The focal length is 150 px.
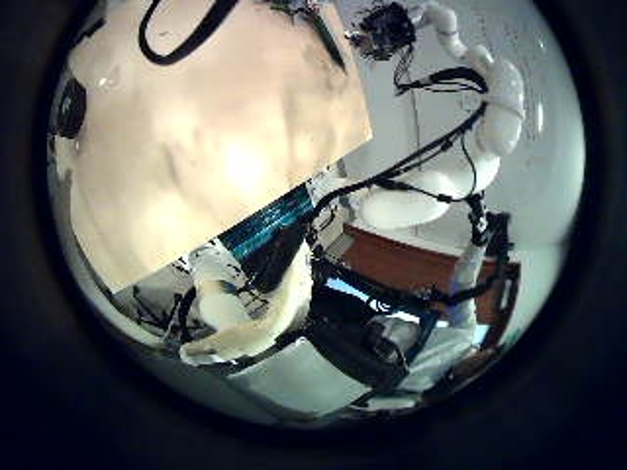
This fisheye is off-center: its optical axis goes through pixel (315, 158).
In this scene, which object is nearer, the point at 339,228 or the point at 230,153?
the point at 230,153

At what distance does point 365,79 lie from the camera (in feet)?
3.448

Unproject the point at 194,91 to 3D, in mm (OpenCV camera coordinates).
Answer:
(-262, -148, 245)

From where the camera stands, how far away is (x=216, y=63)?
0.267m

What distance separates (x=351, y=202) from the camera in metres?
0.417

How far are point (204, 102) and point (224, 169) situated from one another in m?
0.156

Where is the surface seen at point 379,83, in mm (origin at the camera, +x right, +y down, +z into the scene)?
(477, -571, 989)

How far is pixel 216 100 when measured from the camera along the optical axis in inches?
11.05

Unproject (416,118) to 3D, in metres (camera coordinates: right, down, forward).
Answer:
(0.711, -0.286, 0.903)

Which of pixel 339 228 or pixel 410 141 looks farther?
pixel 339 228

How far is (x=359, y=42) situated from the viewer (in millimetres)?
338

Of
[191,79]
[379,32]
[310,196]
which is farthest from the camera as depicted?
[310,196]

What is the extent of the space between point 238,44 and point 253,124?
0.734ft

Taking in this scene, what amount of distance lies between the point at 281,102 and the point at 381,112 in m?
0.944

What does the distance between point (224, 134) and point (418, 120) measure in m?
1.123

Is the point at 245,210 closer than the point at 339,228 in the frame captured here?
Yes

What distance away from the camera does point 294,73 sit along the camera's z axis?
415 millimetres

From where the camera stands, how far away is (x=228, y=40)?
0.273m

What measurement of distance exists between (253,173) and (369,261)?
63.28 inches

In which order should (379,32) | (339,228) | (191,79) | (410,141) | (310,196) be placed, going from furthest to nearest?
1. (339,228)
2. (410,141)
3. (310,196)
4. (379,32)
5. (191,79)

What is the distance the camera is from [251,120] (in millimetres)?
341

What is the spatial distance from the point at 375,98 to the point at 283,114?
93.8 cm

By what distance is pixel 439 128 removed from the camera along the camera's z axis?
2.623 ft
